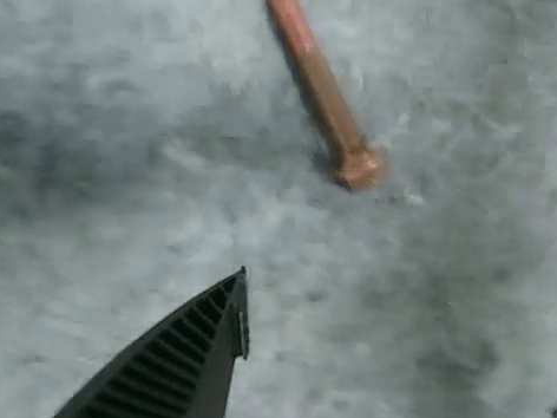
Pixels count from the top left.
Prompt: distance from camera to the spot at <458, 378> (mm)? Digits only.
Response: 188

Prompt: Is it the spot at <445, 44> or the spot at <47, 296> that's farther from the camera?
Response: spot at <445, 44>

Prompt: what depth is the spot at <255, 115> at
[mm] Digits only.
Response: 179

